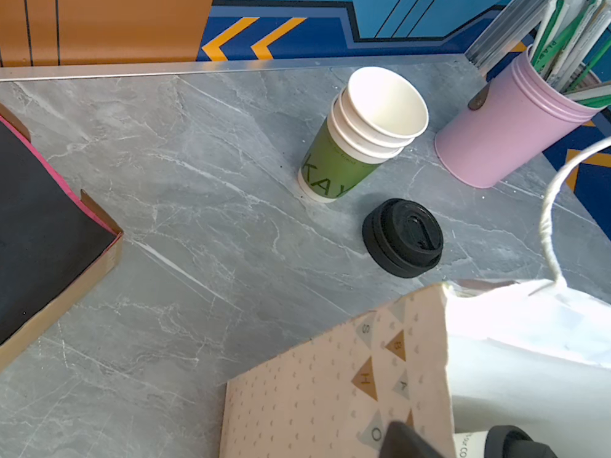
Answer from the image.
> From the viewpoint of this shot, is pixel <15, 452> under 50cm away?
yes
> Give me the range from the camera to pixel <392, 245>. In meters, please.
0.534m
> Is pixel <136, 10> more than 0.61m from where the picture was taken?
no
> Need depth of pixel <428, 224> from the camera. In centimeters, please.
56.4cm
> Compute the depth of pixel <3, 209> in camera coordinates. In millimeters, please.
317mm
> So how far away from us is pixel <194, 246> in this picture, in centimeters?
44.1cm
